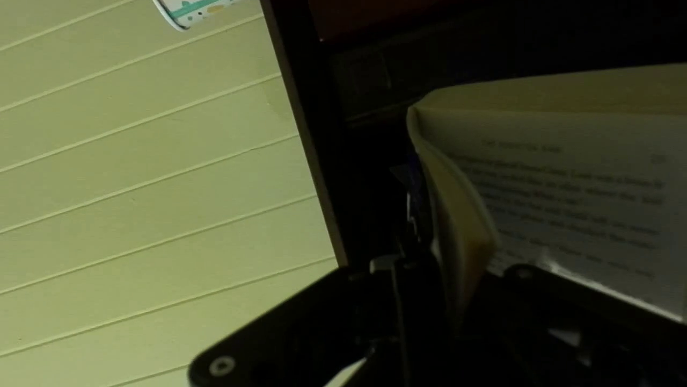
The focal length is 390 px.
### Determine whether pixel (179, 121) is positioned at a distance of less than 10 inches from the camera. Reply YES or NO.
NO

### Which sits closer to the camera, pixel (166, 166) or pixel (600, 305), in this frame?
pixel (600, 305)

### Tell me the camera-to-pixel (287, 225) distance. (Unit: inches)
around 19.7 inches

